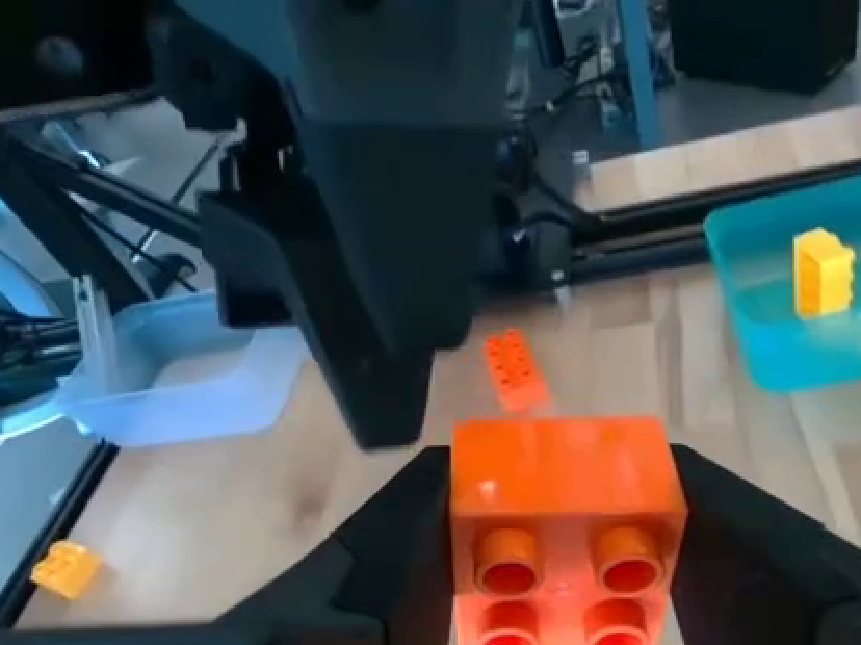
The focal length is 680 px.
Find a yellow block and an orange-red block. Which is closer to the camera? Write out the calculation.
Yellow block: pixel (824, 271), depth ≈ 41.5 cm
Orange-red block: pixel (562, 531), depth ≈ 9.1 cm
Depths: 9.1 < 41.5
Answer: orange-red block
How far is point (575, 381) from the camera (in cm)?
49.6
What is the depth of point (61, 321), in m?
0.770
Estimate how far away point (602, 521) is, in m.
0.091
